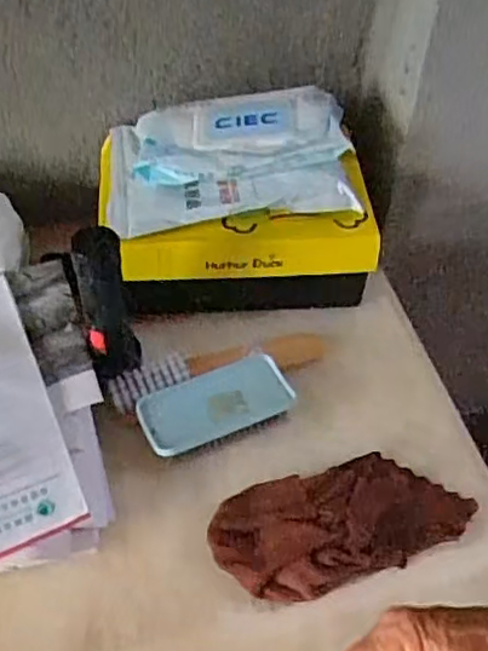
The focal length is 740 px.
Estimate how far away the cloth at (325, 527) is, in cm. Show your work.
Edge pixels: (220, 568), (454, 491)
Physical size ≈ 19.2 cm
Size in the image = sqrt((454 - 220)^2 + (568 - 491)^2) = 246 px
Distance = focal length * physical size / size in the image = 740 * 19.2 / 246 = 57.8 cm
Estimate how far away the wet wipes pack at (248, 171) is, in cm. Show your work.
Edge pixels: (110, 172), (352, 146)
Physical size ≈ 23.2 cm
Size in the image = sqrt((352 - 110)^2 + (172 - 146)^2) = 243 px
Distance = focal length * physical size / size in the image = 740 * 23.2 / 243 = 70.7 cm
